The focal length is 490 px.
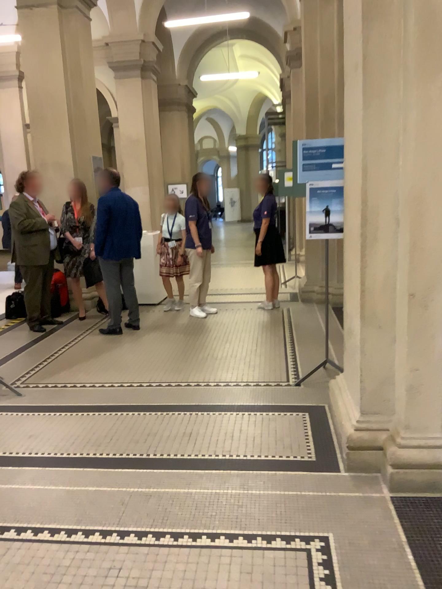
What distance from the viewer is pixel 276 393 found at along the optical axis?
358cm

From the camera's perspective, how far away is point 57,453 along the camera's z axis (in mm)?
2859

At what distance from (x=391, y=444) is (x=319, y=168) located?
198 centimetres

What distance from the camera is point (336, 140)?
132 inches

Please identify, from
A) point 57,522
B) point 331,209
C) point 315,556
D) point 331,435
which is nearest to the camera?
point 315,556

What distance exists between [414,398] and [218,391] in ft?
5.38

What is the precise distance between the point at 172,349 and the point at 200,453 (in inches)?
76.1

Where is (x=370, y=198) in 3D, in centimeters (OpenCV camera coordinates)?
(73, -44, 238)

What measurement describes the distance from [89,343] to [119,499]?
2.73m

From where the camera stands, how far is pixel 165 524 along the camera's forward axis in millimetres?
2180

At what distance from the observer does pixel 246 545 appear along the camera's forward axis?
205 centimetres

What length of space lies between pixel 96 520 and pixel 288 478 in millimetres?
952

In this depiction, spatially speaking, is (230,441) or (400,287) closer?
(400,287)

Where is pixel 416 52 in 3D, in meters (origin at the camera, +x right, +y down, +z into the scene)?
(0.84, -1.00, 2.10)

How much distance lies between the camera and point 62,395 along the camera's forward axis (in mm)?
3740

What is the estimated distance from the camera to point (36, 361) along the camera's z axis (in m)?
4.45

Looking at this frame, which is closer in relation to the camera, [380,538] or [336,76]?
[380,538]

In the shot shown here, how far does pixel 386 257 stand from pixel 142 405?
2038 millimetres

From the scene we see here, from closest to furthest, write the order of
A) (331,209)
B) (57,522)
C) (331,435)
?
(57,522) < (331,435) < (331,209)

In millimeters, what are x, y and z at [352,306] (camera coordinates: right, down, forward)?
(689, 94, 2562)

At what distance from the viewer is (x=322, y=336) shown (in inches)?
191

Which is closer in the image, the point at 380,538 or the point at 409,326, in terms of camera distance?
the point at 380,538

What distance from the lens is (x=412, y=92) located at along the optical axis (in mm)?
2125
